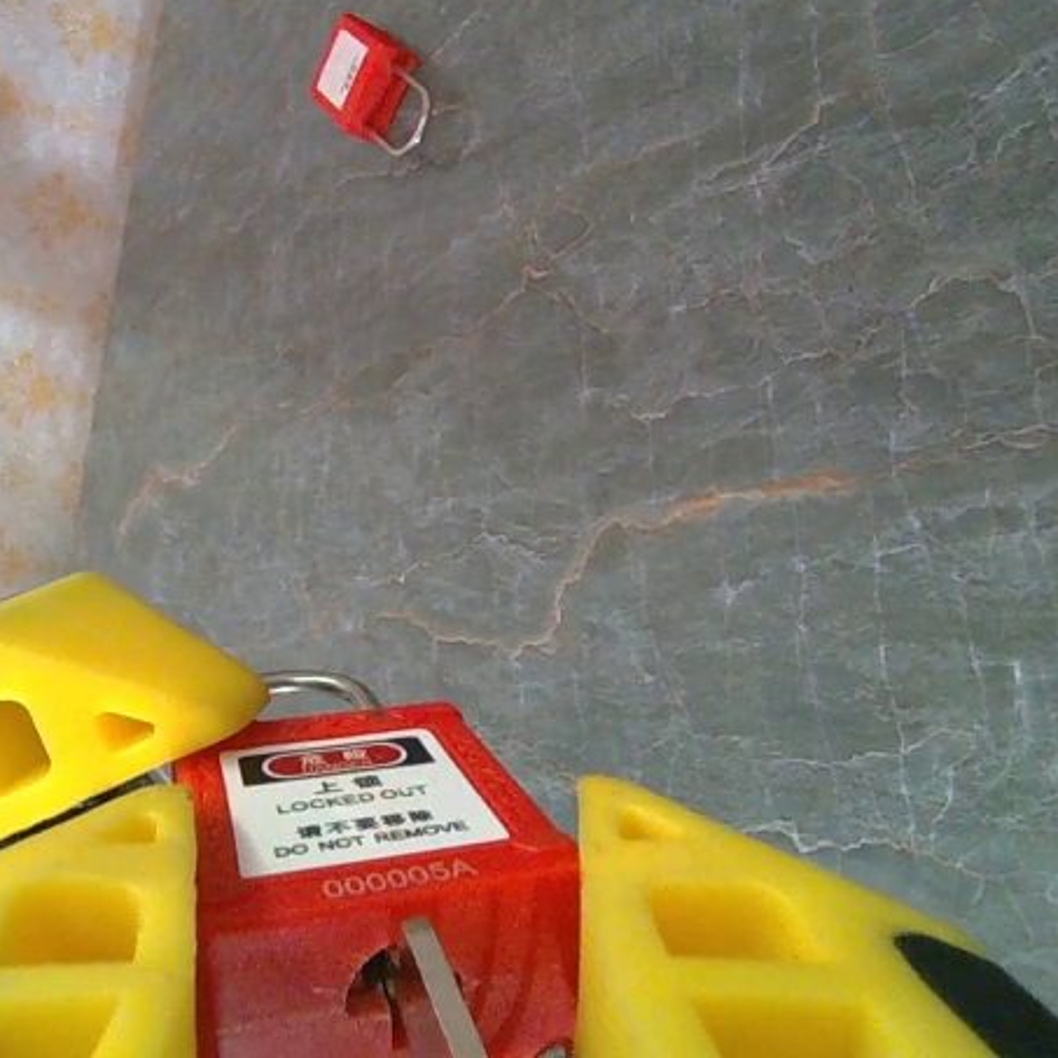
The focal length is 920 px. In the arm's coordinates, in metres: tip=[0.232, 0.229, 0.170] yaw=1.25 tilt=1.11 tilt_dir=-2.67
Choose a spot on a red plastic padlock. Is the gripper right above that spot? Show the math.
Red plastic padlock: at (365, 832)
Going straight down, the gripper lands at: (400, 833)
Offset right in the image ≈ 0.004 m
Offset up in the image ≈ 0.001 m
Image right, in the arm's axes = (cos(yaw), sin(yaw)) = (cos(1.25), sin(1.25)) = (0.315, 0.949)
Image up, in the arm's axes = (-sin(yaw), cos(yaw)) = (-0.949, 0.315)
Move = offset right × image right + offset up × image up = 0.004 × (0.315, 0.949) + 0.001 × (-0.949, 0.315) = (0.000, 0.004) m
New position = tip + move = (0.232, 0.229) + (0.000, 0.004) = (0.232, 0.233) m
Length of the move = √(0.000² + 0.004²) = 0.004 m
Lined up (within 0.02 m)? 0.004 < 0.02, so yes
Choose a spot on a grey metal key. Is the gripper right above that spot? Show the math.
Grey metal key: at (428, 982)
Going straight down, the gripper lands at: (400, 833)
Offset right in the image ≈ 0.016 m
Offset up in the image ≈ -0.010 m
Image right, in the arm's axes = (cos(yaw), sin(yaw)) = (cos(1.25), sin(1.25)) = (0.315, 0.949)
Image up, in the arm's axes = (-sin(yaw), cos(yaw)) = (-0.949, 0.315)
Move = offset right × image right + offset up × image up = 0.016 × (0.315, 0.949) + (-0.010) × (-0.949, 0.315) = (0.015, 0.012) m
New position = tip + move = (0.232, 0.229) + (0.015, 0.012) = (0.247, 0.241) m
Length of the move = √(0.015² + 0.012²) = 0.019 m
Lined up (within 0.02 m)? 0.019 < 0.02, so yes
